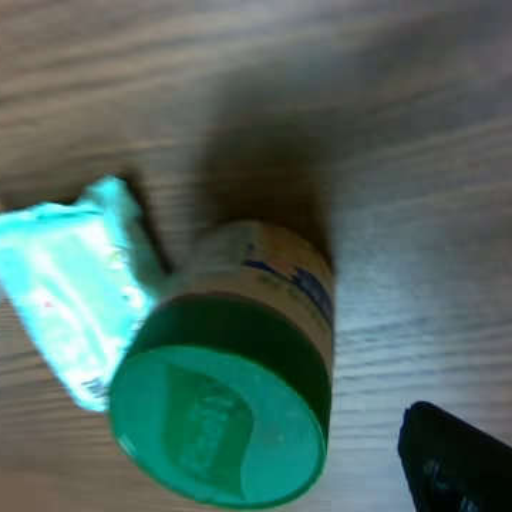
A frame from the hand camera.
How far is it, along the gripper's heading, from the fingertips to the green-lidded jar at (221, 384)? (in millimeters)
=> ~25 mm
